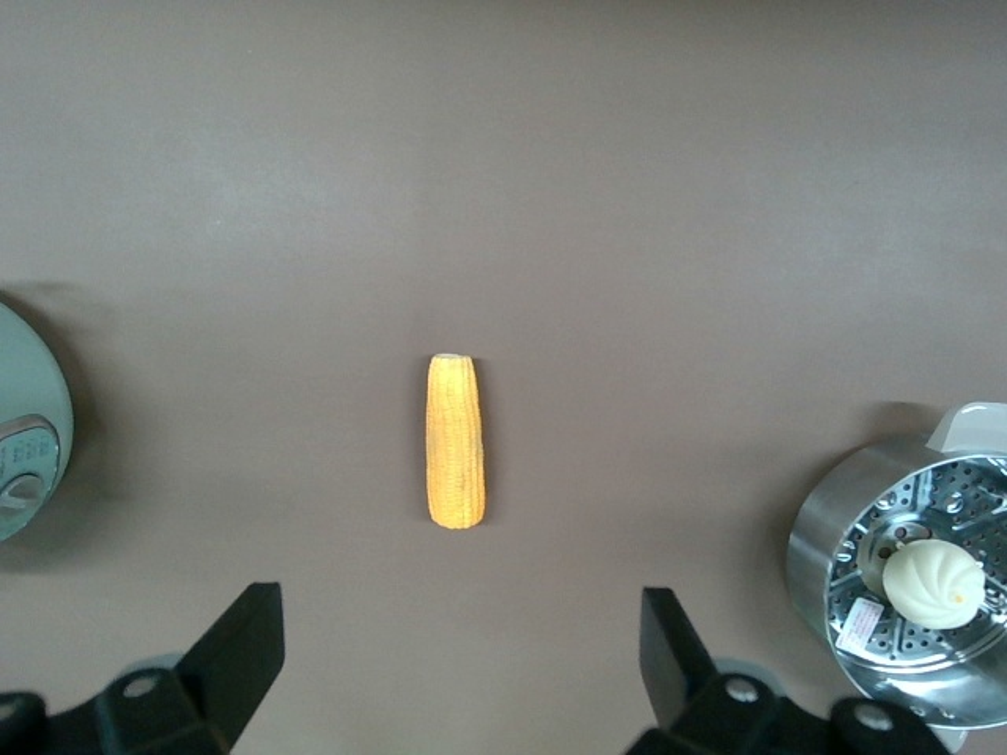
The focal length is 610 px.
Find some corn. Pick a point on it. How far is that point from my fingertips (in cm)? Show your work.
Where the fingertips would meet: pixel (467, 601), depth ≈ 16.4 cm
Corn: pixel (457, 480), depth ≈ 52.4 cm
Ahead = object depth - fingertip depth = 52.4 - 16.4 = 36.0 cm
Right of the fingertips ≈ -3.2 cm
Down from the fingertips ≈ 2.7 cm
Distance = √(ahead² + right² + down²) = √(36.0² + (-3.2)² + 2.7²) = 36.2 cm
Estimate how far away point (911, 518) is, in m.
0.563
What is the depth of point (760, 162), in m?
0.522
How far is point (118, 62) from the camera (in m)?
0.526
